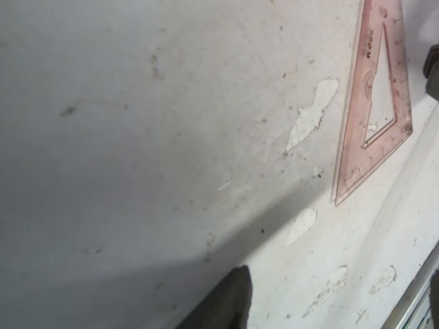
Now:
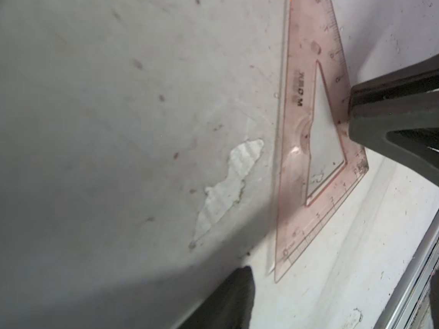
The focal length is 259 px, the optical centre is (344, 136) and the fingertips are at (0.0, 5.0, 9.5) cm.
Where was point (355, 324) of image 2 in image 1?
[390, 282]
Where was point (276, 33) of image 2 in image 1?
out of view
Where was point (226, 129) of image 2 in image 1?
[316, 64]
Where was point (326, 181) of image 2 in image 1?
[379, 132]
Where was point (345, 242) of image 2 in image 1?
[388, 196]
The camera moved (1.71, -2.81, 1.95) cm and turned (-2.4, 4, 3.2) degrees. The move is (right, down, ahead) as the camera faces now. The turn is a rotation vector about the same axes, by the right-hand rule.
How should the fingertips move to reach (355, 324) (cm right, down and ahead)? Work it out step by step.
Match in image 1: (390, 282)
Lens distortion: small
Without the rotation = (390, 282) rotated by (2.4, -4, -3.2) degrees = (378, 264)
Parallax in y = 264 - 324 = -60 px
Pixels from centre = 264 - 136 = 128 px
Depth = (focal length · move down - pixels from centre · move ahead) / parallax = (259 · (-2.81) - 128 · 1.95) / (-60) = (-727.79 - 249.6) / (-60) = -977.39 / (-60) = 16.3 cm
Right of the camera ≈ 0.7 cm
Down from the camera ≈ 11.1 cm
From the fingertips = (right, down, depth) - fingertips = (0.7, 11.1, 16.3) - (0.0, 5.0, 9.5) = (0.7, 6.1, 6.8) cm
Would closing now pinch that exact spot? no
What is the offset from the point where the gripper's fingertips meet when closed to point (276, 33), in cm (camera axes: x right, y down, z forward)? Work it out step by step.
Match in image 1: out of view, so can't triangulate
Depth ≈ 8.8 cm
Right of the camera ≈ -2.3 cm
Down from the camera ≈ -3.3 cm
From the fingertips = (right, down, depth) - fingertips = (-2.3, -3.3, 8.8) - (0.0, 5.0, 9.5) = (-2.3, -8.3, -0.7) cm
Would closing now pinch that exact spot? no
